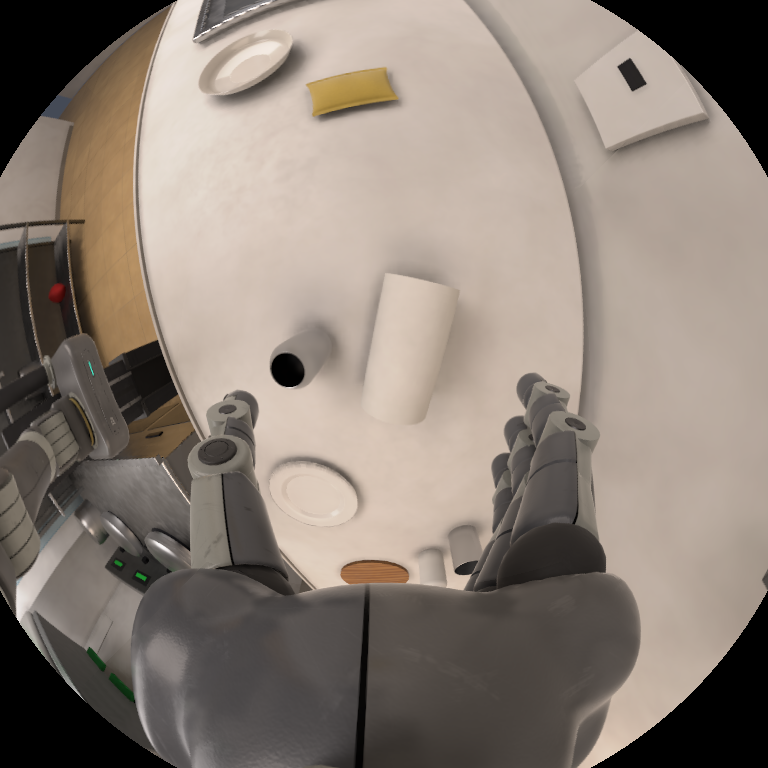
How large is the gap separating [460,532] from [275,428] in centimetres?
63.5

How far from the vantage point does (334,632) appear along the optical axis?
20mm

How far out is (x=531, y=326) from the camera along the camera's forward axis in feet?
1.646

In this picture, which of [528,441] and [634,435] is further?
[634,435]

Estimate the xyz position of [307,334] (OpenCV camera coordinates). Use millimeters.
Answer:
(-135, -87, 444)

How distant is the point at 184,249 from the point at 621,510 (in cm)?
128.0

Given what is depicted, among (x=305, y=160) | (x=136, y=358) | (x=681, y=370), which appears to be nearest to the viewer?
(x=681, y=370)

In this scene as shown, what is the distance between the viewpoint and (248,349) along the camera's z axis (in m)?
0.535

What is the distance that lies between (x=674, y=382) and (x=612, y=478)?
1.124 feet

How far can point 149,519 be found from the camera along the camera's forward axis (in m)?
0.938

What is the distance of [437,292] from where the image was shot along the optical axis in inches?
14.39

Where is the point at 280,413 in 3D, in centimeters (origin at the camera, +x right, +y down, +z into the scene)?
(-24.8, 7.1, 59.3)

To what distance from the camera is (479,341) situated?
0.519 metres

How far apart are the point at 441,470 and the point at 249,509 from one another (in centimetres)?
63.5

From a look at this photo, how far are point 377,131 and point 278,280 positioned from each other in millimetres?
379

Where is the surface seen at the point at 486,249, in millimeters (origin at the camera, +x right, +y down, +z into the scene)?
(203, -266, 447)

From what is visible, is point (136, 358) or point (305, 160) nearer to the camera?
point (305, 160)

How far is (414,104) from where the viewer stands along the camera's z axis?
321mm

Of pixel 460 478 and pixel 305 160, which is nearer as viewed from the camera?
pixel 305 160

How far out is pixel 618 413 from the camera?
1.517ft

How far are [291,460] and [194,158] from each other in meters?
0.838

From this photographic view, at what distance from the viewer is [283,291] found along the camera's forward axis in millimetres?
487

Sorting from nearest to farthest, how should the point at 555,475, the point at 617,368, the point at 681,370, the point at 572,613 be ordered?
1. the point at 572,613
2. the point at 555,475
3. the point at 681,370
4. the point at 617,368
